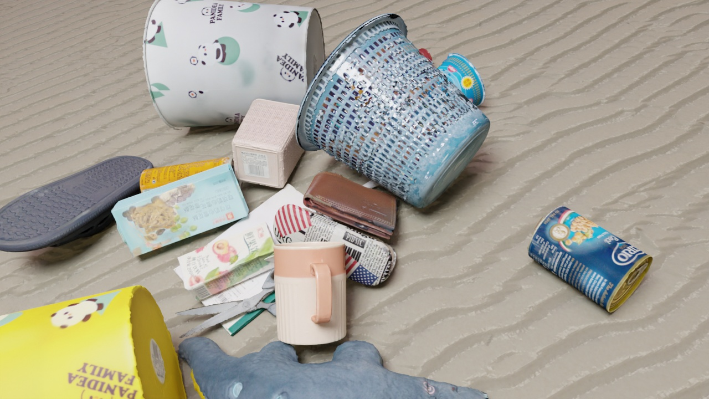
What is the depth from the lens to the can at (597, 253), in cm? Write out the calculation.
Opposite edges: (540, 222), (635, 289)
Physical span parallel to the image plane ≈ 13.4 cm
Apparent span = √((635 - 540)² + (289 - 222)²) = 116 px
Focal length ≈ 510 px
Depth = focal length · physical span / apparent span = 510 · 13.4 / 116 = 58.9 cm
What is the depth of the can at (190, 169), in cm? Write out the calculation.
Opposite edges: (139, 187), (229, 157)
Physical span parallel to the image plane ≈ 14.7 cm
Apparent span = √((229 - 139)² + (187 - 157)²) = 95 px
Depth = focal length · physical span / apparent span = 510 · 14.7 / 95 = 78.9 cm
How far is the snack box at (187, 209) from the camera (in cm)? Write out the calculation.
Opposite edges: (118, 231), (240, 187)
Physical span parallel to the image plane ≈ 18.8 cm
Apparent span = √((240 - 118)² + (231 - 187)²) = 130 px
Depth = focal length · physical span / apparent span = 510 · 18.8 / 130 = 73.8 cm
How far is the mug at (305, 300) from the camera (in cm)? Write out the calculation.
Opposite edges: (310, 242), (310, 345)
Physical span parallel to the image plane ≈ 11.4 cm
Apparent span = 345 - 242 = 103 px
Depth = focal length · physical span / apparent span = 510 · 11.4 / 103 = 56.4 cm
